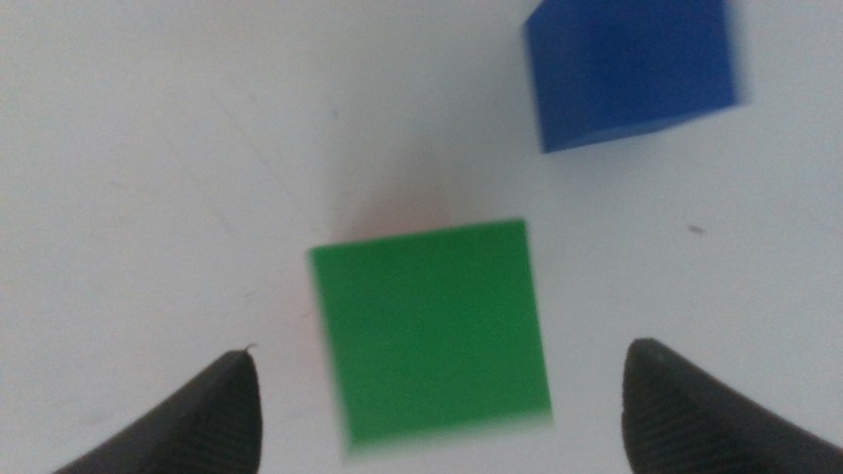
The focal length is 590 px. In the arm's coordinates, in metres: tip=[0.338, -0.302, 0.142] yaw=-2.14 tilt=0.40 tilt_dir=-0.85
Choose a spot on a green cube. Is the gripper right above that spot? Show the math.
Green cube: at (432, 328)
Where the gripper would land: (432, 359)
Gap right in the picture ≈ 0.000 m
Gap up in the picture ≈ 0.007 m
Picture right, in the arm's axes = (cos(yaw), sin(yaw)) = (cos(-2.14), sin(-2.14)) = (-0.539, -0.842)
Picture up, in the arm's axes = (-sin(yaw), cos(yaw)) = (0.842, -0.539)
Move = gap right × picture right + gap up × picture up = 0.000 × (-0.539, -0.842) + 0.007 × (0.842, -0.539) = (0.006, -0.004) m
Target = tip + move = (0.338, -0.302) + (0.006, -0.004) = (0.344, -0.306) m
Length of the move = √(0.006² + (-0.004)²) = 0.007 m
Lined up (within 0.02 m)? 0.007 < 0.02, so yes
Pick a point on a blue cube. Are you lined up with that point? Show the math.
Blue cube: at (630, 66)
Where the gripper would land: (432, 359)
Gap right in the picture ≈ 0.069 m
Gap up in the picture ≈ 0.079 m
Picture right, in the arm's axes = (cos(yaw), sin(yaw)) = (cos(-2.14), sin(-2.14)) = (-0.539, -0.842)
Picture up, in the arm's axes = (-sin(yaw), cos(yaw)) = (0.842, -0.539)
Move = gap right × picture right + gap up × picture up = 0.069 × (-0.539, -0.842) + 0.079 × (0.842, -0.539) = (0.029, -0.101) m
Target = tip + move = (0.338, -0.302) + (0.029, -0.101) = (0.367, -0.403) m
Length of the move = √(0.029² + (-0.101)²) = 0.105 m
Lined up (within 0.02 m)? 0.105 ≥ 0.02, so no
